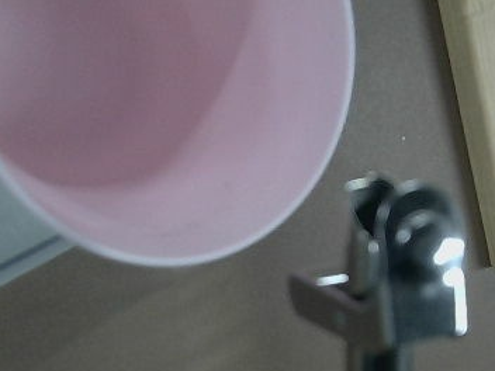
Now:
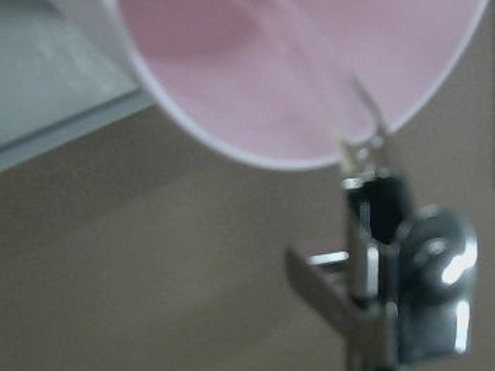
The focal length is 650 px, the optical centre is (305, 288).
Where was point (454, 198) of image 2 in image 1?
hidden
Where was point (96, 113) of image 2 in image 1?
[56, 241]
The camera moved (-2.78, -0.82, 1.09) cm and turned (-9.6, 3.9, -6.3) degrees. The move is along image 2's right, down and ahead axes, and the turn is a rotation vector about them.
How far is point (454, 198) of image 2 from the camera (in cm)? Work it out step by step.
Match in image 1: hidden, so can't triangulate
Estimated depth ~ 33.3 cm
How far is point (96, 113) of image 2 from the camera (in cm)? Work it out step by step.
Match in image 1: (56, 241)
Lens distortion: small
With the camera's turn undone = (56, 241) rotated by (9.6, -3.9, 6.3) degrees = (8, 95)
Disparity in x = 8 - 96 = -88 px
Pixels from centre = 8 - 305 = -297 px
Depth = (focal length * move right - pixels from centre * move ahead) / disparity = (650 * (-2.78) - (-297) * 1.09) / (-88) = (-1807 - (-323.73)) / (-88) = -1483.27 / (-88) = 16.9 cm
